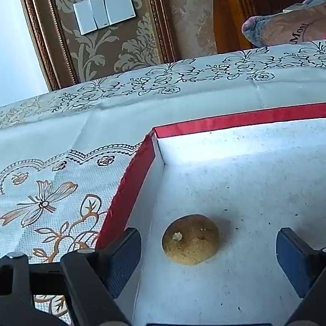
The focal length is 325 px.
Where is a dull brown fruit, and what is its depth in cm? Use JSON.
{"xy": [191, 239], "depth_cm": 16.4}
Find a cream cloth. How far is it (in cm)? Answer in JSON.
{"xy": [9, 146], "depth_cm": 36.6}
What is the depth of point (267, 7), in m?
1.103
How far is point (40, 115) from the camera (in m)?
0.438
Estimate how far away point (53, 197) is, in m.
0.257
